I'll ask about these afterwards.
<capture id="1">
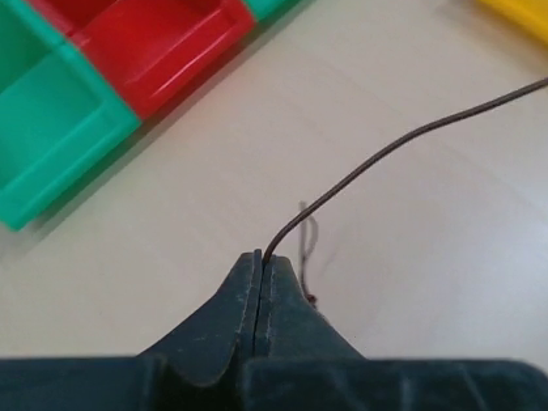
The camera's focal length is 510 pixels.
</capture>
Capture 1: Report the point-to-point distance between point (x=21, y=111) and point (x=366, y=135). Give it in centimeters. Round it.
roughly 31 centimetres
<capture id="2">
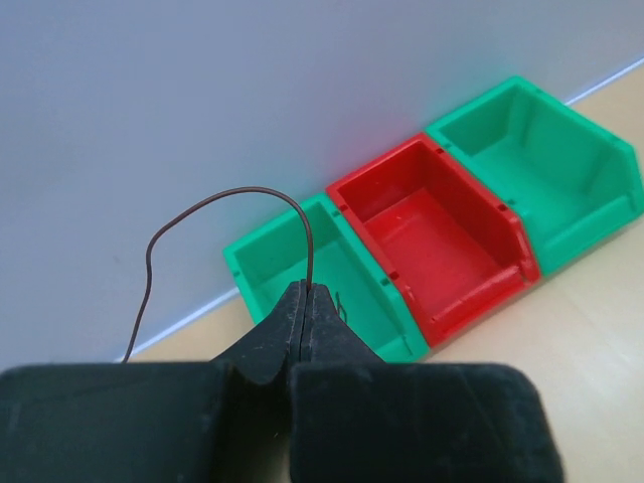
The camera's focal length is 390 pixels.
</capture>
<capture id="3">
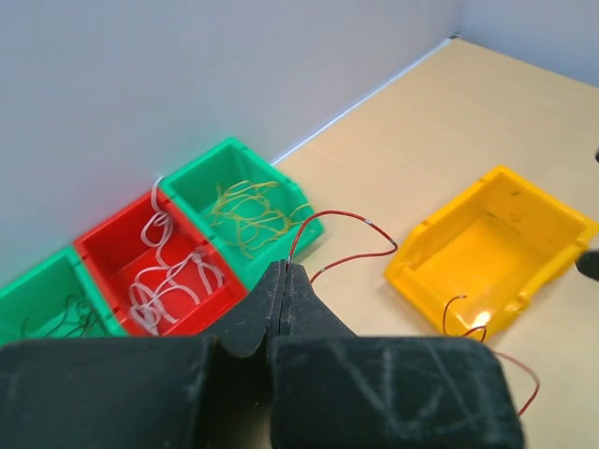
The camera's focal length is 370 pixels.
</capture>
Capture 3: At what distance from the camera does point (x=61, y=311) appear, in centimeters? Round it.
roughly 45 centimetres
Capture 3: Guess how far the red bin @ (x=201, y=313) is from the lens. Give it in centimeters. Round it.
roughly 40 centimetres
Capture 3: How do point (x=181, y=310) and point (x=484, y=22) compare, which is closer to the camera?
point (x=181, y=310)
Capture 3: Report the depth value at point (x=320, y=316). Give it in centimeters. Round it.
roughly 9 centimetres
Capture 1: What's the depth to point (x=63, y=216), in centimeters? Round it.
roughly 40 centimetres
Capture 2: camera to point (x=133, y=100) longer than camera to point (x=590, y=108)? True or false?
false
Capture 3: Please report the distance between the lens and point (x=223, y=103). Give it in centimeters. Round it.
roughly 46 centimetres
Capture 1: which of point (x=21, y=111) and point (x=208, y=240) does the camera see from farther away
point (x=21, y=111)
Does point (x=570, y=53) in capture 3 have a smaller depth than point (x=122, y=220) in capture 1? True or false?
false
